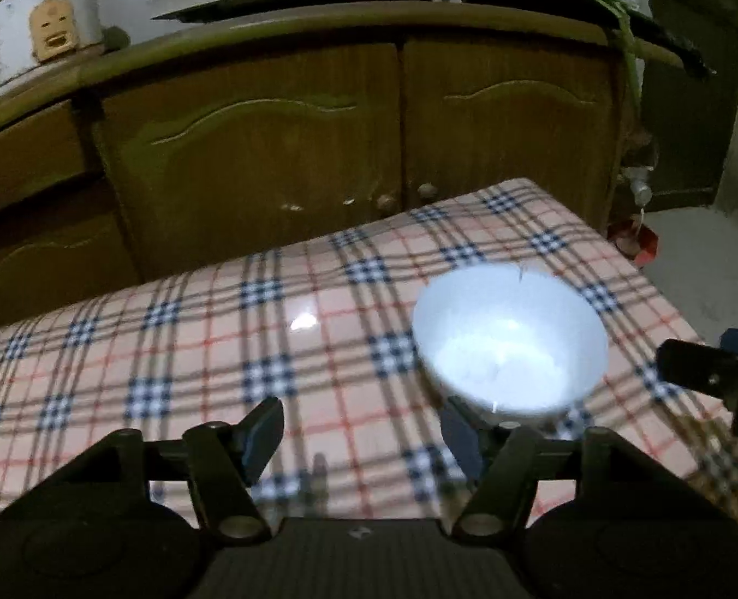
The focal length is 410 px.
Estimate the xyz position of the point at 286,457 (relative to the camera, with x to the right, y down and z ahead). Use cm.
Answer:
(-5.3, 10.3, 24.7)

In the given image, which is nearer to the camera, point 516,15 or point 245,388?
point 245,388

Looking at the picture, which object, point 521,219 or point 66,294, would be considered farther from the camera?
point 66,294

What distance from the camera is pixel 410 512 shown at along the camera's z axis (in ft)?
0.711

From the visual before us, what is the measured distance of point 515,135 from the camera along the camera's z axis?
1.682ft

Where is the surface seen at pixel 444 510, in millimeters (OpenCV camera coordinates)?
(45, 125, 216)

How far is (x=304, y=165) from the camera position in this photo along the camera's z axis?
1.593ft

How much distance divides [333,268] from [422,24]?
0.311 metres

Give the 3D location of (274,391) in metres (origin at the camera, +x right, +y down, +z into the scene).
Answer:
(-0.069, 0.067, 0.287)

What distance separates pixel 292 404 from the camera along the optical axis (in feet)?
0.917

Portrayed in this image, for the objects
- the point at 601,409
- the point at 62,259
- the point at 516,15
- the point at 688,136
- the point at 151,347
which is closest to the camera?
the point at 601,409

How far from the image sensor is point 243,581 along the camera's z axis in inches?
1.77

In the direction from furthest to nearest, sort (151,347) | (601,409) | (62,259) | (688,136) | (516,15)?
(688,136), (62,259), (516,15), (151,347), (601,409)

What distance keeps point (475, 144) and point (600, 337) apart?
364 mm

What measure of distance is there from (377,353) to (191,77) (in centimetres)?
37.2

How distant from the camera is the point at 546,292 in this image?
277 mm

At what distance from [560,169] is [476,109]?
180 mm

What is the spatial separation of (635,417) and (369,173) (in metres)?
0.412

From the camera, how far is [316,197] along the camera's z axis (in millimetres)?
514

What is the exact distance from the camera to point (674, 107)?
108.6 cm

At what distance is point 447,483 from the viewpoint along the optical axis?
23.1 cm

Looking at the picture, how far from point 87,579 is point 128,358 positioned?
324 millimetres

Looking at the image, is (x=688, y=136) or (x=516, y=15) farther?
(x=688, y=136)
